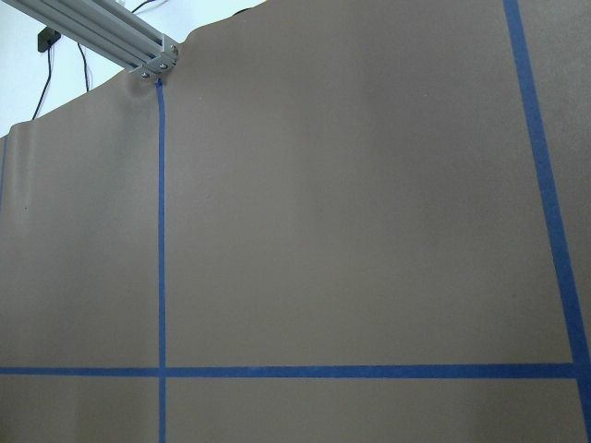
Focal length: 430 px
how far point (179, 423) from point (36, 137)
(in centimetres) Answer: 52.5 cm.
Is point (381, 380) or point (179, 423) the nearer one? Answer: Point (381, 380).
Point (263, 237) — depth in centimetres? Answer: 43.1 cm.
